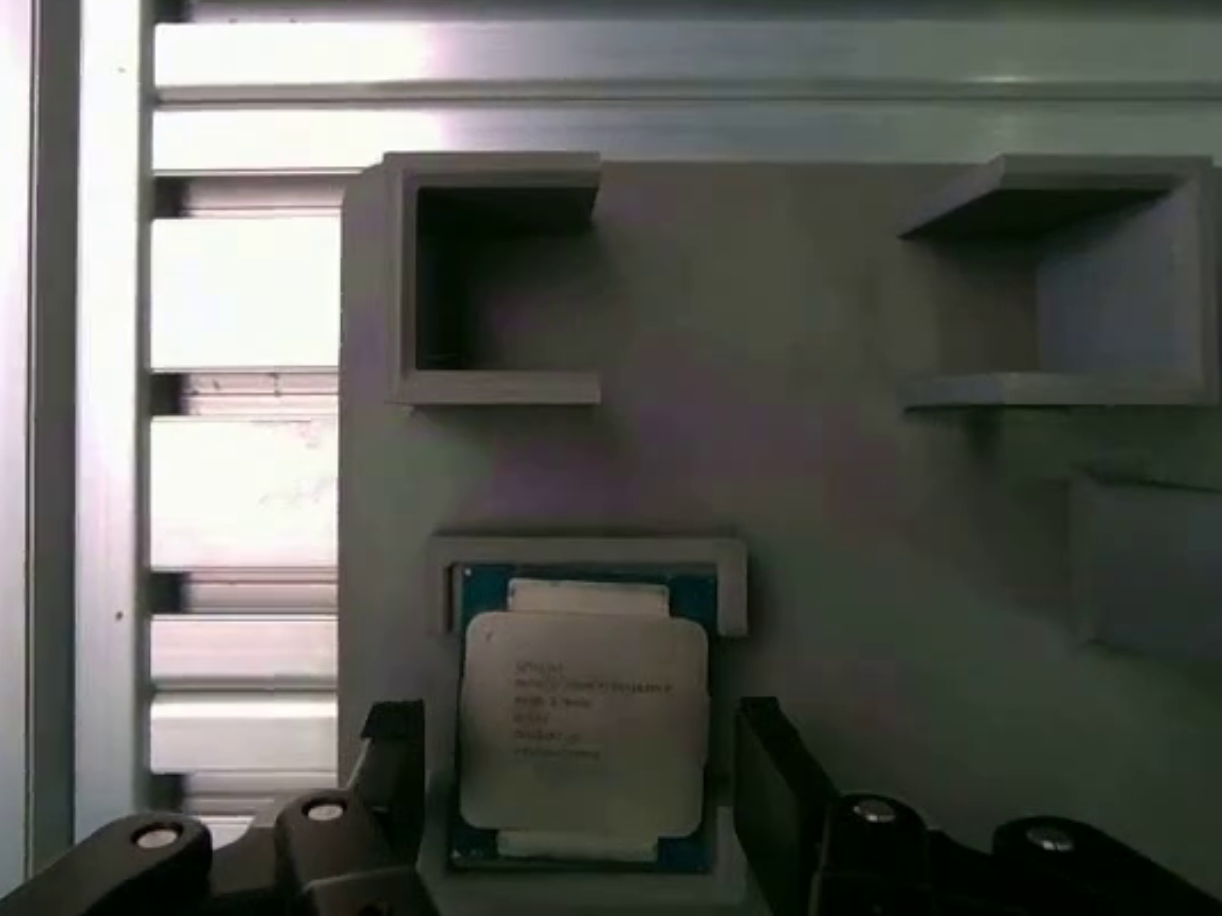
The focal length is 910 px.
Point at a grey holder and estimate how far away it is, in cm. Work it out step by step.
Pixel: (1106, 236)
Opposite edges: (1058, 158), (1060, 404)
Span in pixels = √((1060 - 1058)² + (404 - 158)²) = 246 px
Physical span ≈ 3.8 cm
Depth = focal length · physical span / span in pixels = 910 · 3.8 / 246 = 14.1 cm
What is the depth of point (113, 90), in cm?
18.4
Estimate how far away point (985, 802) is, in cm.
17.3
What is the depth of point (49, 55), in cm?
18.4
